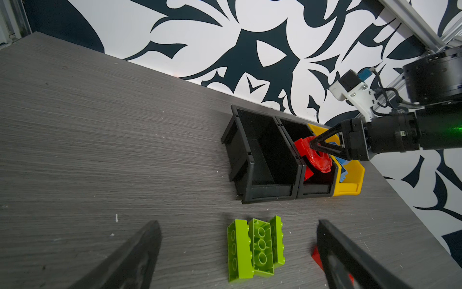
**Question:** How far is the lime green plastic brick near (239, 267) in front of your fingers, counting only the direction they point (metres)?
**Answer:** 0.046 metres.

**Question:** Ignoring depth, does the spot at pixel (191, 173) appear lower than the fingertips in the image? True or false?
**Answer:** False.

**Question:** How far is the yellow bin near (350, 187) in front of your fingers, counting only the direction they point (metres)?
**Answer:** 0.244 metres.

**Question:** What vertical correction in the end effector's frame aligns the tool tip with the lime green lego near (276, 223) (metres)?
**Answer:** The up/down offset of the lime green lego near (276, 223) from the tool axis, in the gripper frame, is 0.145 metres down.

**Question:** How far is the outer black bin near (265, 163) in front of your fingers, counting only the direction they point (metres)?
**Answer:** 0.258 metres.

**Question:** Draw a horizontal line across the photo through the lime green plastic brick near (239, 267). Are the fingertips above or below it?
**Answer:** In the photo, the fingertips are above the lime green plastic brick near (239, 267).

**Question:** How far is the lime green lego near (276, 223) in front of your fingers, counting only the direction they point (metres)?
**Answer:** 0.114 metres.

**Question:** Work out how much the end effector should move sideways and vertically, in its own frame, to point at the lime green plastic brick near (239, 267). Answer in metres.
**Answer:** Move 0.005 metres to the right and 0.130 metres down.

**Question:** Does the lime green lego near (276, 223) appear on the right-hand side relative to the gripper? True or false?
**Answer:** true

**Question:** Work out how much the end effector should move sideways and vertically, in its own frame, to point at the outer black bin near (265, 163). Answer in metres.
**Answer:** To center the outer black bin near (265, 163) on the tool axis, the gripper moves 0.072 metres to the right and 0.134 metres down.

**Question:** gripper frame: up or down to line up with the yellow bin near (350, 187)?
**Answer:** In gripper coordinates, the vertical direction toward the yellow bin near (350, 187) is down.

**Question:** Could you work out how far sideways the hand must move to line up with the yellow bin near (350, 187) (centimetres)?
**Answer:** It comes to 28.5 centimetres to the right.

